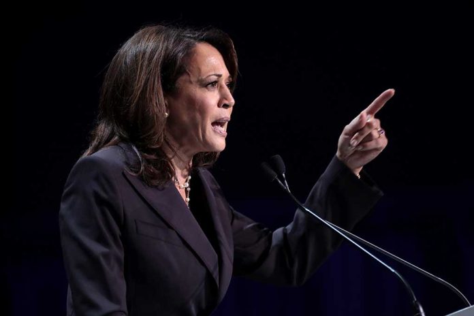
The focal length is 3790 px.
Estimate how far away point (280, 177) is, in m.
6.404
